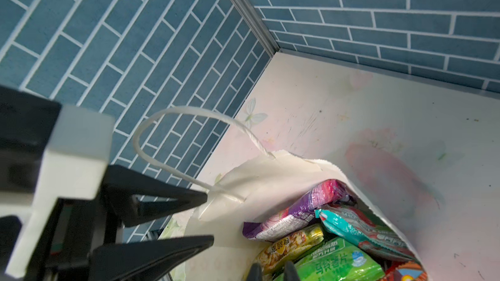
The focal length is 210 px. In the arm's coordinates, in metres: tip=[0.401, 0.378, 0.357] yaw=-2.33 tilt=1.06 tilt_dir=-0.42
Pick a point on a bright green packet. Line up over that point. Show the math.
Bright green packet: pixel (336, 266)
Spot straight below the gripper: (266, 273)
Gap right in the image: about -0.005 m (as if seen from straight overhead; perspective puts the point's pixel right of the landing spot)
Gap up in the image: about 0.006 m
Image right, in the arm's axes = (cos(yaw), sin(yaw)) = (cos(-2.33), sin(-2.33)) = (-0.688, -0.725)
Image up, in the arm's axes = (-sin(yaw), cos(yaw)) = (0.725, -0.688)
Move = gap right * image right + gap up * image up = -0.005 * (-0.688, -0.725) + 0.006 * (0.725, -0.688) = (0.008, -0.001) m
Goal = tip + move = (0.401, 0.378) + (0.008, -0.001) = (0.409, 0.377) m
Distance to move = sqrt(0.008^2 + (-0.001)^2) = 0.008 m
Already lined up (within 0.02 m)? 0.008 < 0.02, so yes
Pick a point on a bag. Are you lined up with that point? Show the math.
Bag: pixel (262, 185)
Spot straight below the gripper: (266, 273)
Gap right in the image: about -0.077 m
Gap up in the image: about 0.093 m
Image right, in the arm's axes = (cos(yaw), sin(yaw)) = (cos(-2.33), sin(-2.33)) = (-0.688, -0.725)
Image up, in the arm's axes = (-sin(yaw), cos(yaw)) = (0.725, -0.688)
Move = gap right * image right + gap up * image up = -0.077 * (-0.688, -0.725) + 0.093 * (0.725, -0.688) = (0.120, -0.008) m
Goal = tip + move = (0.401, 0.378) + (0.120, -0.008) = (0.521, 0.370) m
Distance to move = sqrt(0.120^2 + (-0.008)^2) = 0.120 m
Lined up (within 0.02 m)? 0.120 >= 0.02, so no
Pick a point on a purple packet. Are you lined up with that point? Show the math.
Purple packet: pixel (293, 217)
Spot straight below the gripper: (266, 273)
Gap right in the image: about -0.057 m (as if seen from straight overhead; perspective puts the point's pixel right of the landing spot)
Gap up in the image: about 0.062 m
Image right, in the arm's axes = (cos(yaw), sin(yaw)) = (cos(-2.33), sin(-2.33)) = (-0.688, -0.725)
Image up, in the arm's axes = (-sin(yaw), cos(yaw)) = (0.725, -0.688)
Move = gap right * image right + gap up * image up = -0.057 * (-0.688, -0.725) + 0.062 * (0.725, -0.688) = (0.084, -0.001) m
Goal = tip + move = (0.401, 0.378) + (0.084, -0.001) = (0.485, 0.377) m
Distance to move = sqrt(0.084^2 + (-0.001)^2) = 0.084 m
Lined up (within 0.02 m)? 0.084 >= 0.02, so no
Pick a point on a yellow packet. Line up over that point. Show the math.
Yellow packet: pixel (289, 248)
Spot straight below the gripper: (266, 273)
Gap right in the image: about -0.075 m (as if seen from straight overhead; perspective puts the point's pixel right of the landing spot)
Gap up in the image: about 0.030 m
Image right, in the arm's axes = (cos(yaw), sin(yaw)) = (cos(-2.33), sin(-2.33)) = (-0.688, -0.725)
Image up, in the arm's axes = (-sin(yaw), cos(yaw)) = (0.725, -0.688)
Move = gap right * image right + gap up * image up = -0.075 * (-0.688, -0.725) + 0.030 * (0.725, -0.688) = (0.073, 0.034) m
Goal = tip + move = (0.401, 0.378) + (0.073, 0.034) = (0.474, 0.412) m
Distance to move = sqrt(0.073^2 + 0.034^2) = 0.081 m
Already lined up (within 0.02 m)? 0.081 >= 0.02, so no
